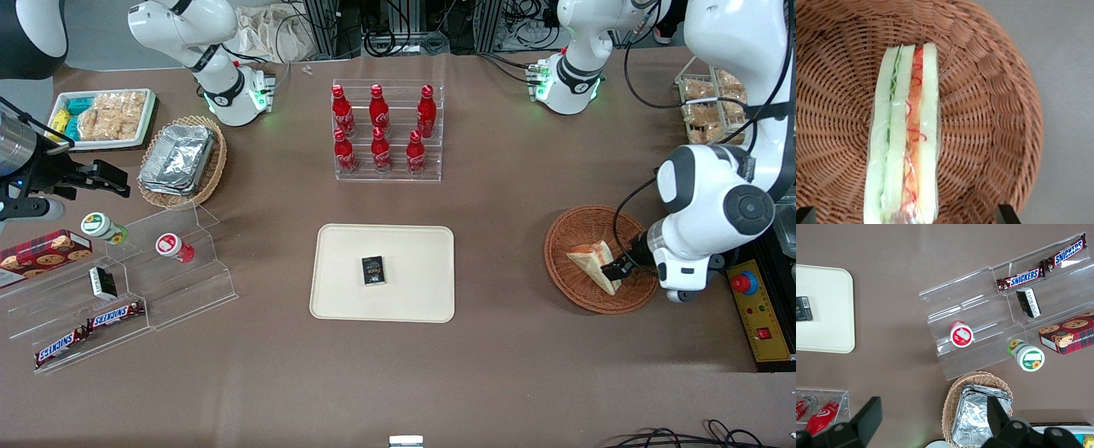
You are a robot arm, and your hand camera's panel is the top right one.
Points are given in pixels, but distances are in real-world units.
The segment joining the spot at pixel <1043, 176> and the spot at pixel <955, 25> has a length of 18.9 cm.
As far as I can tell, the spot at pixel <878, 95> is 25.1 cm from the camera.
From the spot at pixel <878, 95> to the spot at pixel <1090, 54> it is 20.9 cm.
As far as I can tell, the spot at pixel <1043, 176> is 34.2 cm from the camera.
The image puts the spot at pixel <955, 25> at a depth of 26.7 cm.
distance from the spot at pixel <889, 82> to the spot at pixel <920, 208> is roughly 10.1 cm
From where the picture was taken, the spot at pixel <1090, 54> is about 30.3 cm away.
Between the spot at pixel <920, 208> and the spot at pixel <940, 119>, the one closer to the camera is the spot at pixel <920, 208>.
